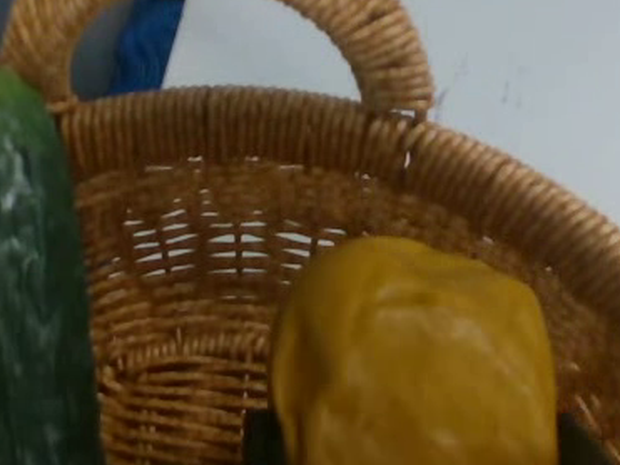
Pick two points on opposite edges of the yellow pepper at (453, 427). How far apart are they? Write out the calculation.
Physical size ≈ 4.2 cm
Endpoints: (283, 427), (555, 427)
Apparent size = 555 - 283 = 272 px
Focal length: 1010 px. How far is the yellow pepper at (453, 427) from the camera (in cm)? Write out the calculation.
Depth = focal length × physical size / apparent size = 1010 × 4.2 / 272 = 15.6 cm
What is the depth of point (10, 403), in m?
0.210
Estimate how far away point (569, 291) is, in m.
0.236
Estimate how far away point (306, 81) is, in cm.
37.2
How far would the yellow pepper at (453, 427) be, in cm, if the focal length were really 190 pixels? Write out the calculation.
Depth = focal length × physical size / apparent size = 190 × 4.2 / 272 = 2.9 cm
